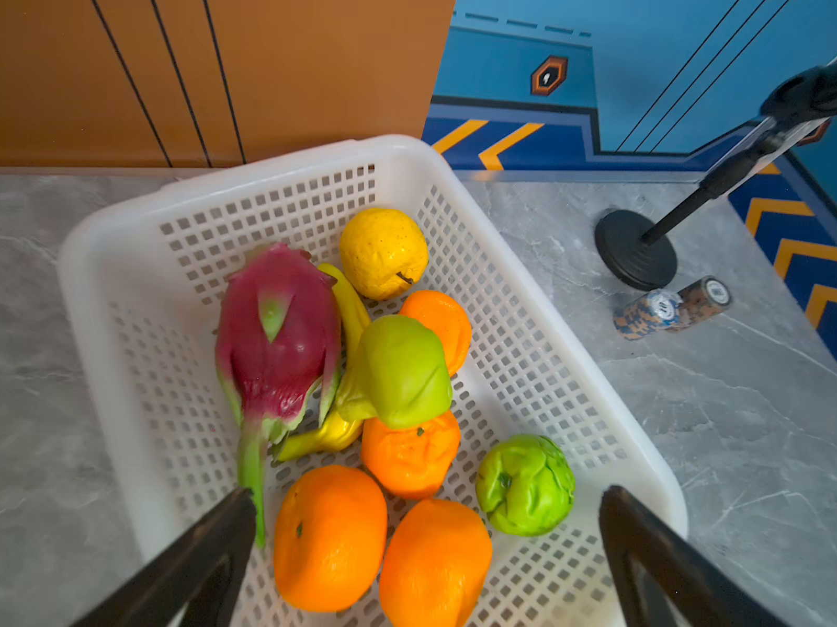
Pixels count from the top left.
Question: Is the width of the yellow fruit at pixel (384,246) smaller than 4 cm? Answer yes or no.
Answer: No.

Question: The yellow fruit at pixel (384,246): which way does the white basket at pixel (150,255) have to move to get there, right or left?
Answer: right

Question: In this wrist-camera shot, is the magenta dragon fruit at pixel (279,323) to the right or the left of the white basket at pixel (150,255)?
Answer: right

